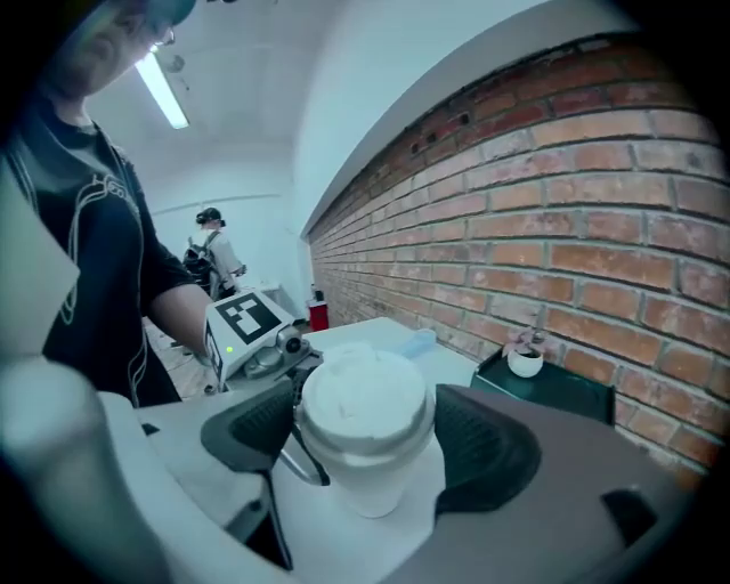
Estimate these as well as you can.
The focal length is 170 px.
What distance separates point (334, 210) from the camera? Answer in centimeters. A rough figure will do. 119 cm
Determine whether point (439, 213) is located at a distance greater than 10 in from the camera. yes
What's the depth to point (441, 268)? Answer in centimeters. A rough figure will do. 46 cm
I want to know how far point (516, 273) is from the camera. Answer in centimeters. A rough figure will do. 28 cm
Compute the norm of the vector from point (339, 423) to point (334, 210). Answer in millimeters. 1333 mm
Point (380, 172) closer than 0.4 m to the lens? no
